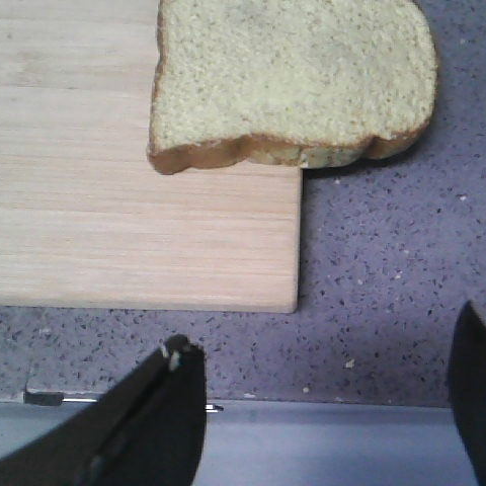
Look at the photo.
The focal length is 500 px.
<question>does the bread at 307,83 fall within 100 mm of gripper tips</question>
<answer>nope</answer>
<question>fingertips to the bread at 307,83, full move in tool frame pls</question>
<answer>left by 7 mm / up by 53 mm / forward by 156 mm</answer>
